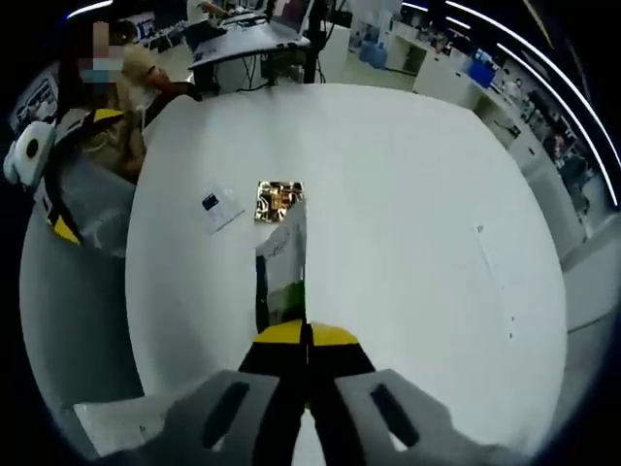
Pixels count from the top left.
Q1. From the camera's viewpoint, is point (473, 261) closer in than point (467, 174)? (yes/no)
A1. yes

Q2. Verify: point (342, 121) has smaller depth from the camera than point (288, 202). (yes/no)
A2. no

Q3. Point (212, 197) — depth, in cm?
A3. 26.1

